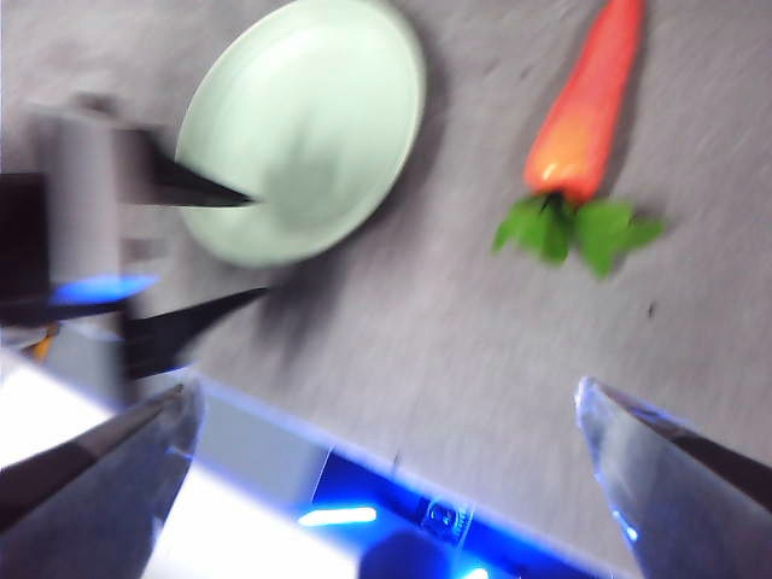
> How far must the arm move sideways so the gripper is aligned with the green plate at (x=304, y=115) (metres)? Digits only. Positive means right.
-0.069
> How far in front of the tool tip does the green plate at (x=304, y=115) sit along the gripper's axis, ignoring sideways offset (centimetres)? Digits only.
32.1
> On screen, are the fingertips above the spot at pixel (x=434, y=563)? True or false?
True.
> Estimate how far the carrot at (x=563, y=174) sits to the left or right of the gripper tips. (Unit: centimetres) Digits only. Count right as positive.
8.8
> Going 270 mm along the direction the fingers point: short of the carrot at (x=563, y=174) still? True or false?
False.
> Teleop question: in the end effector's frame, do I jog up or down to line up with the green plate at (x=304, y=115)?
up
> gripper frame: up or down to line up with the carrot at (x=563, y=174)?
up
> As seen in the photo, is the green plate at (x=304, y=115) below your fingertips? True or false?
False.
